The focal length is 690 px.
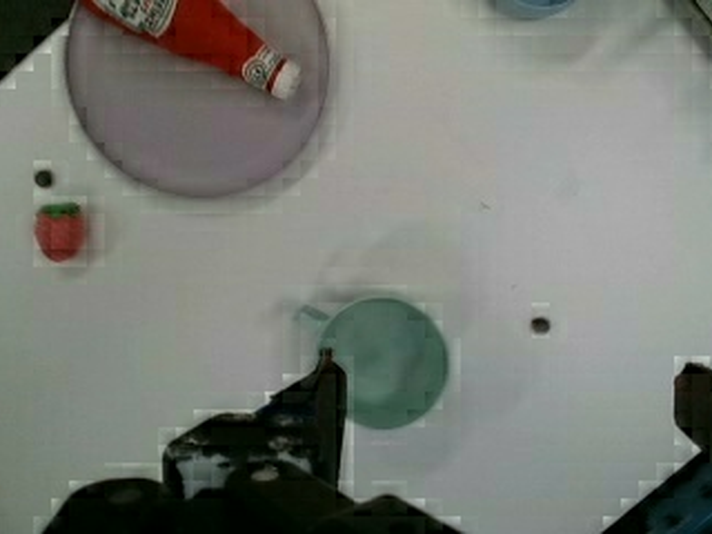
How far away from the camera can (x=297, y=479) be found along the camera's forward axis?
0.334ft

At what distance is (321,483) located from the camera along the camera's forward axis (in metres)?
0.10

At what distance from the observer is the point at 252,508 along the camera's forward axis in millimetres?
98

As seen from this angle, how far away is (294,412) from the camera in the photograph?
0.13 meters

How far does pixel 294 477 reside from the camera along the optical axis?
0.335ft
